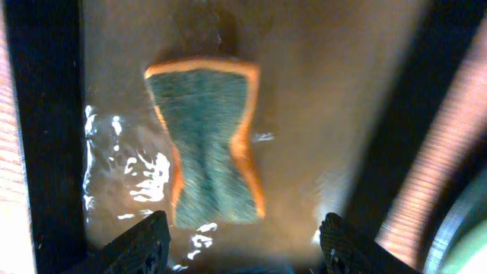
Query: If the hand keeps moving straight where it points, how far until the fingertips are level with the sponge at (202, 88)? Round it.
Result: 0.05 meters.
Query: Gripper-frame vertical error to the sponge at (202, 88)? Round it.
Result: 0.04 meters up.
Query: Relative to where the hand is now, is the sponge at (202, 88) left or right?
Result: Left.
